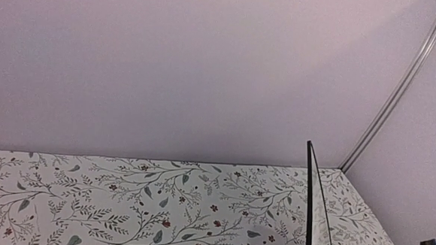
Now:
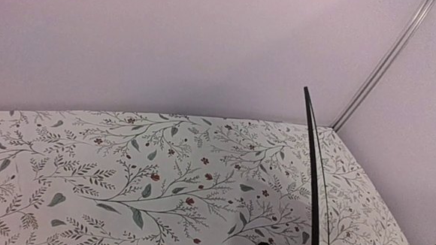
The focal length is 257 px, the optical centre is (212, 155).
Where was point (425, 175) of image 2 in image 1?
[432, 212]
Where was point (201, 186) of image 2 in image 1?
[209, 233]
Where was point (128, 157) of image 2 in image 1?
[141, 204]
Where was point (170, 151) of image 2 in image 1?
[181, 198]
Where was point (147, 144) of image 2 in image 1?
[159, 192]
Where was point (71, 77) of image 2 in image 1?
[87, 125]
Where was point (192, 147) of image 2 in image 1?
[202, 195]
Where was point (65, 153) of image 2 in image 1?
[82, 198]
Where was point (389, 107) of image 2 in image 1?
[396, 147]
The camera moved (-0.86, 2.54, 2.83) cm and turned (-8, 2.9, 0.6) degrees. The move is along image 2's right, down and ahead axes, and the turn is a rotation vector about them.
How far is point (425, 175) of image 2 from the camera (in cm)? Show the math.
Match in image 1: (432, 212)
Lens distortion: too large to triangulate
Depth by eye: about 61.8 cm
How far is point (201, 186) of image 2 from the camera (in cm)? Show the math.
Match in image 1: (209, 233)
Lens distortion: small
Without the rotation = (209, 233) rotated by (8, -2.9, -0.6) degrees = (197, 195)
Shift in y = 195 - 186 = 9 px, too small to triangulate
Depth by eye: about 46.8 cm
